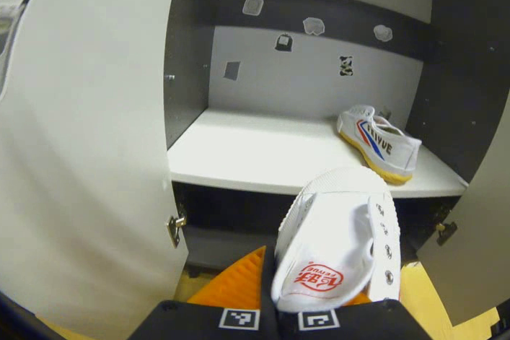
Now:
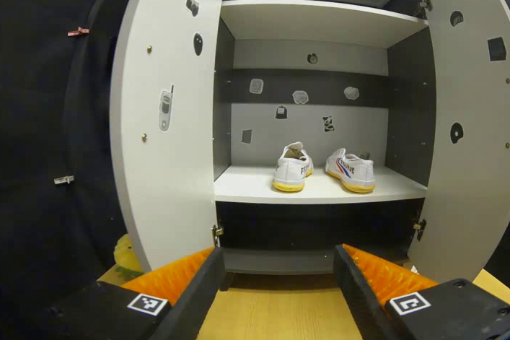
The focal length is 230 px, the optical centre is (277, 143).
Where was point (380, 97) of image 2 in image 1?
[416, 47]
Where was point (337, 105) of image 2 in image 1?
[362, 44]
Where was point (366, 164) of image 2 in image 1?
[411, 145]
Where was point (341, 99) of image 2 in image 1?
[368, 38]
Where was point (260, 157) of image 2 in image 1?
[248, 98]
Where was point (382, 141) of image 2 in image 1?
[409, 100]
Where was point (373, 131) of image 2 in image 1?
[400, 85]
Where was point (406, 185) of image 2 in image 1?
[444, 177]
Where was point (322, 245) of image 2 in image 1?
hidden
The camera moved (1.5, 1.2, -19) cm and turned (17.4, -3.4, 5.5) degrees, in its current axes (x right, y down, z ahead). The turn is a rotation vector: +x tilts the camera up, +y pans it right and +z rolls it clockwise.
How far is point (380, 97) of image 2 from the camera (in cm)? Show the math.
In image 1: (416, 47)
Lens distortion: too large to triangulate
Depth ≈ 67.2 cm
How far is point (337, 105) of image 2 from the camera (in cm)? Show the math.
In image 1: (362, 44)
Lens distortion: too large to triangulate
Depth ≈ 67.7 cm
